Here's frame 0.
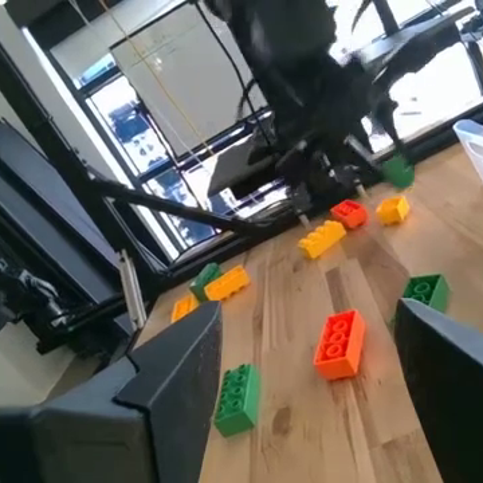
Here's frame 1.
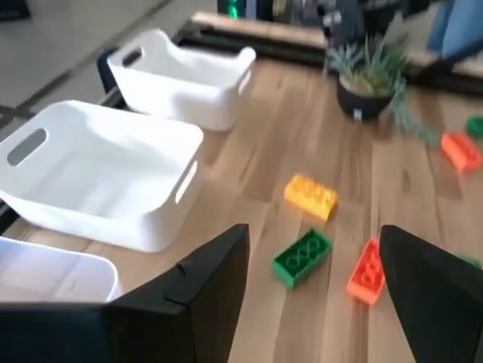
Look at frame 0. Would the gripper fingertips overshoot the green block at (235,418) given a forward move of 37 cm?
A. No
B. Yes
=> B
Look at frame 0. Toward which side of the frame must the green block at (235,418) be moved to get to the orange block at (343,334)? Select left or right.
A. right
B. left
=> A
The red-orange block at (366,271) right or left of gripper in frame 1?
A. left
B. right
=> B
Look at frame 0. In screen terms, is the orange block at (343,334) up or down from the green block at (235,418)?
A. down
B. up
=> B
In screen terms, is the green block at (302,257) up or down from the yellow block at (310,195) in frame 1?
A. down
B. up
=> A
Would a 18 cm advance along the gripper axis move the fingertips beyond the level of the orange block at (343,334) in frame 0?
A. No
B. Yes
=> A
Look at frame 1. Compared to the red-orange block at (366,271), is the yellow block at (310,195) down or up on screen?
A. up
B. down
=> A
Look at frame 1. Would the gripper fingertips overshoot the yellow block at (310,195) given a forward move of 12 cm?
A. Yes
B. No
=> B
